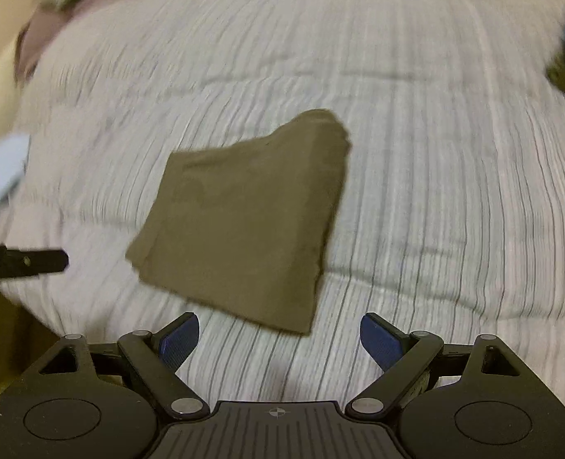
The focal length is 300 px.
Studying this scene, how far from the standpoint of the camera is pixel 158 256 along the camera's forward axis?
0.981 feet

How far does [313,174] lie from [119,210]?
271 mm

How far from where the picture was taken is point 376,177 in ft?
0.957

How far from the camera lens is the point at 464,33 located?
331mm

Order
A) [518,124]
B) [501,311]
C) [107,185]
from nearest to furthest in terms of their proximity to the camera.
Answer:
[501,311]
[518,124]
[107,185]

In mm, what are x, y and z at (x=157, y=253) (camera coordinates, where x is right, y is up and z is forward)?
(-133, -25, 302)

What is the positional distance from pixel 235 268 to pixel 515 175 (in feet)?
1.003

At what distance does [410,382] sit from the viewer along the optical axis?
6.2 cm

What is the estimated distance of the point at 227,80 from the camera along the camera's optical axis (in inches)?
16.37

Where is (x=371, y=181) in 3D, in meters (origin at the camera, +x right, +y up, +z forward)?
(0.089, 0.048, 0.291)

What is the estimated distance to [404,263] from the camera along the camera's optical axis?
0.256 meters

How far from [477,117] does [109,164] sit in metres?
0.521

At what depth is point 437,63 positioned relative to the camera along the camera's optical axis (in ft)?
1.079

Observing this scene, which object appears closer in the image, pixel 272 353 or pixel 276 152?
pixel 272 353

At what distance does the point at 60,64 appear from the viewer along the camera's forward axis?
1.838 feet

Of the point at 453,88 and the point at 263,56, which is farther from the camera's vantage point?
the point at 263,56

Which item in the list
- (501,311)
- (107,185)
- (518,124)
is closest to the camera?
(501,311)

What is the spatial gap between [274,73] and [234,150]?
0.538 feet

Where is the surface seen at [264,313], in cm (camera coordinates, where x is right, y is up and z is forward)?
(-1.5, -7.0, 24.7)

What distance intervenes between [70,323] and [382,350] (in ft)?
1.316

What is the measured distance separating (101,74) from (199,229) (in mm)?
565

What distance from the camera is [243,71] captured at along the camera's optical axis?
413mm

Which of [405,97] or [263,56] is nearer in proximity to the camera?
[405,97]
